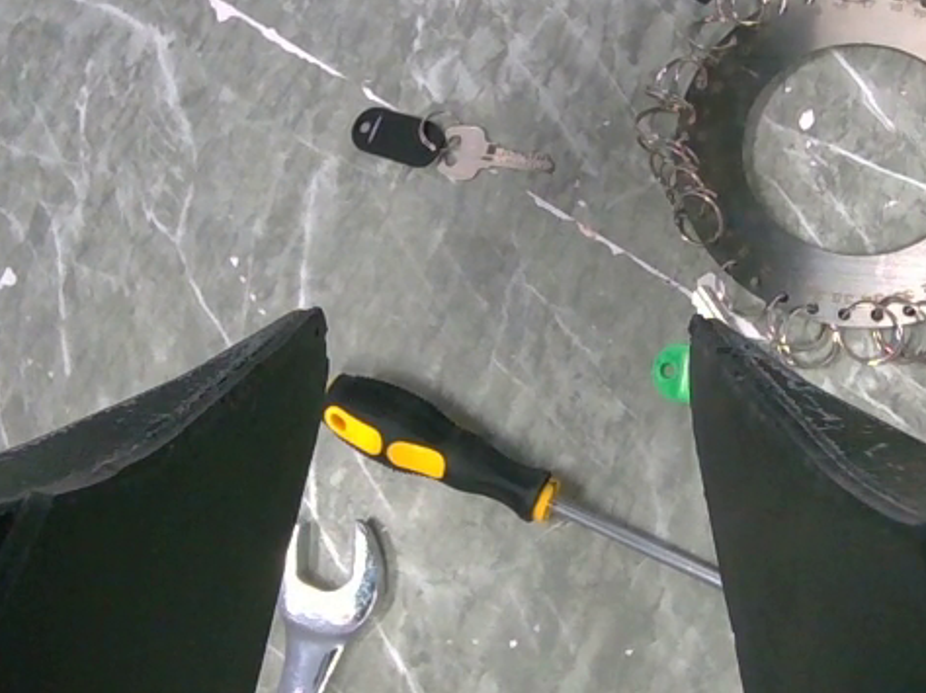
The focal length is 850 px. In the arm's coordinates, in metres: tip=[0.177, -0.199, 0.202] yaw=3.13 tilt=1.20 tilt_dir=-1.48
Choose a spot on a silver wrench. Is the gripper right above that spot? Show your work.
Silver wrench: at (327, 600)
Spot straight below the gripper: (651, 417)
Gap right in the image ≈ -0.131 m
Gap up in the image ≈ -0.071 m
Image right, in the arm's axes = (cos(yaw), sin(yaw)) = (cos(3.13), sin(3.13)) = (-1.000, 0.012)
Image up, in the arm's axes = (-sin(yaw), cos(yaw)) = (-0.012, -1.000)
Move = gap right × image right + gap up × image up = -0.131 × (-1.000, 0.012) + (-0.071) × (-0.012, -1.000) = (0.132, 0.069) m
Target = tip + move = (0.177, -0.199) + (0.132, 0.069) = (0.309, -0.130) m
Distance to move = √(0.132² + 0.069²) = 0.149 m
Lined up (within 0.02 m)? 0.149 ≥ 0.02, so no
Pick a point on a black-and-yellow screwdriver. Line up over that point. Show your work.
Black-and-yellow screwdriver: at (446, 449)
Spot straight below the gripper: (651, 417)
Gap right in the image ≈ -0.075 m
Gap up in the image ≈ -0.013 m
Image right, in the arm's axes = (cos(yaw), sin(yaw)) = (cos(3.13), sin(3.13)) = (-1.000, 0.012)
Image up, in the arm's axes = (-sin(yaw), cos(yaw)) = (-0.012, -1.000)
Move = gap right × image right + gap up × image up = -0.075 × (-1.000, 0.012) + (-0.013) × (-0.012, -1.000) = (0.075, 0.012) m
Target = tip + move = (0.177, -0.199) + (0.075, 0.012) = (0.252, -0.187) m
Distance to move = √(0.075² + 0.012²) = 0.076 m
Lined up before moving (within 0.02 m)? 0.076 ≥ 0.02, so no
